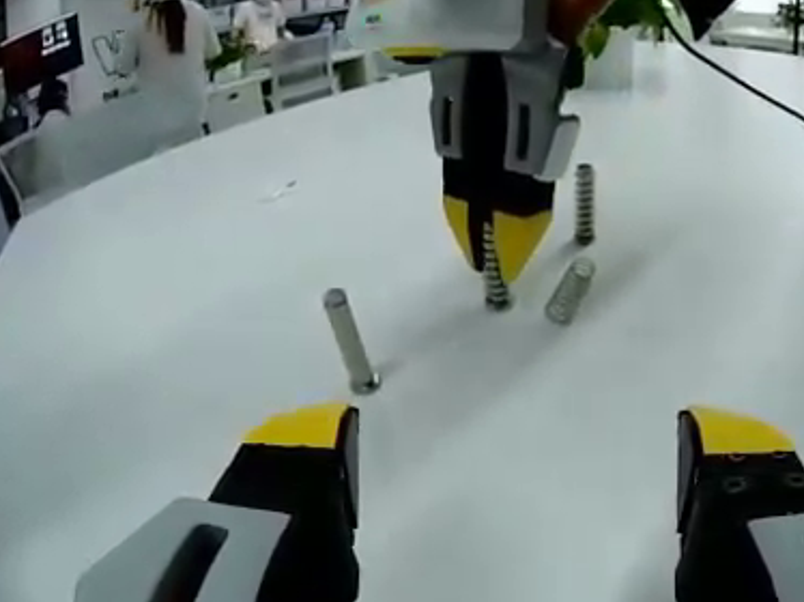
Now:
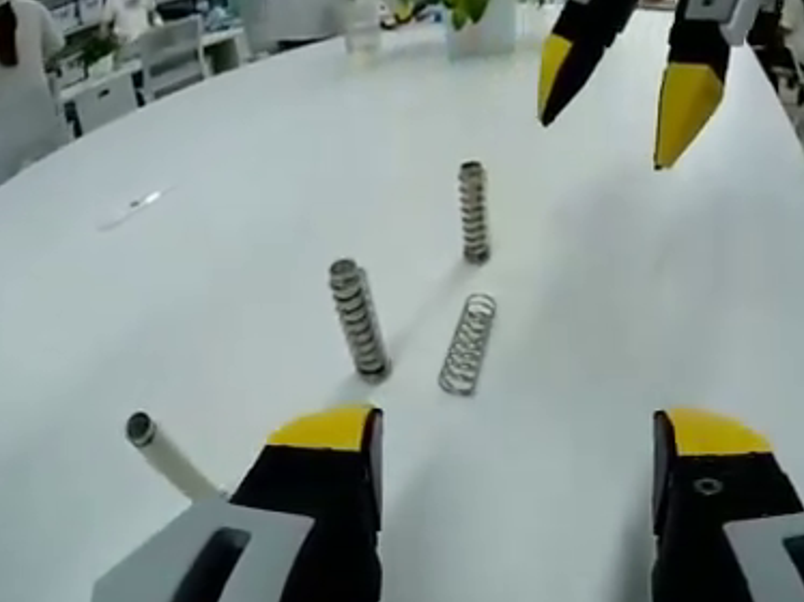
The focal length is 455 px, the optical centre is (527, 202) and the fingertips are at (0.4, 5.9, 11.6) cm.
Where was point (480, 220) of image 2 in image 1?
[589, 208]
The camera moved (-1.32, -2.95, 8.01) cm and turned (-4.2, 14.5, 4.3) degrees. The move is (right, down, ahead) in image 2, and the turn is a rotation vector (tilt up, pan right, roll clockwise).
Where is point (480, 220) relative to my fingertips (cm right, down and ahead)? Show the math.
In image 1: (589, 208)
Lens distortion: small
Without the rotation = (589, 208) rotated by (4.2, -14.5, -4.3) degrees = (472, 174)
Shift in y = 174 - 220 = -46 px
Pixels from centre = 174 - 202 = -28 px
Depth = (focal length * move down - pixels from centre * move ahead) / shift = (455 * (-2.95) - (-28) * 8.01) / (-46) = (-1342.25 - (-224.28)) / (-46) = -1117.97 / (-46) = 24.3 cm
Right of the camera = (x - centre x) * depth / focal length = (480 - 527) * 24.3 / 455 = -2.5 cm
Down from the camera = (y - centre y) * depth / focal length = (220 - 202) * 24.3 / 455 = 1.0 cm
Offset = (right, down, depth) - fingertips = (-2.5, 1.0, 24.3) - (0.4, 5.9, 11.6) = (-2.9, -4.9, 12.7) cm
Between the fingers? no
